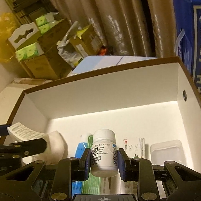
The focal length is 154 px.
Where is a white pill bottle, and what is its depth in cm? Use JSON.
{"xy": [104, 154], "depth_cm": 12.7}
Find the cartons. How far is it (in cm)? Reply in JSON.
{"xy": [95, 184], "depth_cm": 20.6}
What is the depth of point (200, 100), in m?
0.17
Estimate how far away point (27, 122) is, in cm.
32.5
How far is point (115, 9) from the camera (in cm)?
116.5
